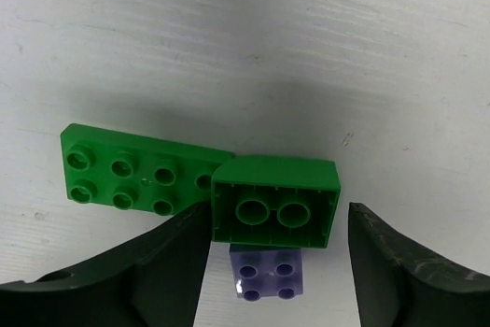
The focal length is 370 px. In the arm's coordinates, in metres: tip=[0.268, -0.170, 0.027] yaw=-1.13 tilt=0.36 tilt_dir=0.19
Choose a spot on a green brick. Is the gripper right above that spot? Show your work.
Green brick: pixel (123, 170)
Where the gripper would land: (278, 210)
Offset right in the image ≈ -0.059 m
Offset up in the image ≈ 0.019 m
Image right, in the arm's axes = (cos(yaw), sin(yaw)) = (cos(-1.13), sin(-1.13)) = (0.427, -0.904)
Image up, in the arm's axes = (-sin(yaw), cos(yaw)) = (0.904, 0.427)
Move = offset right × image right + offset up × image up = -0.059 × (0.427, -0.904) + 0.019 × (0.904, 0.427) = (-0.008, 0.061) m
Target = tip + move = (0.268, -0.170) + (-0.008, 0.061) = (0.260, -0.109) m
Distance to move = √((-0.008)² + 0.061²) = 0.062 m
Lined up (within 0.02 m)? 0.062 ≥ 0.02, so no
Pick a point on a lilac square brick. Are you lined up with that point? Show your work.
Lilac square brick: pixel (266, 272)
Where the gripper would land: (278, 210)
Offset right in the image ≈ -0.006 m
Offset up in the image ≈ -0.031 m
Image right, in the arm's axes = (cos(yaw), sin(yaw)) = (cos(-1.13), sin(-1.13)) = (0.427, -0.904)
Image up, in the arm's axes = (-sin(yaw), cos(yaw)) = (0.904, 0.427)
Move = offset right × image right + offset up × image up = -0.006 × (0.427, -0.904) + (-0.031) × (0.904, 0.427) = (-0.031, -0.008) m
Target = tip + move = (0.268, -0.170) + (-0.031, -0.008) = (0.237, -0.178) m
Distance to move = √((-0.031)² + (-0.008)²) = 0.032 m
Lined up (within 0.02 m)? 0.032 ≥ 0.02, so no
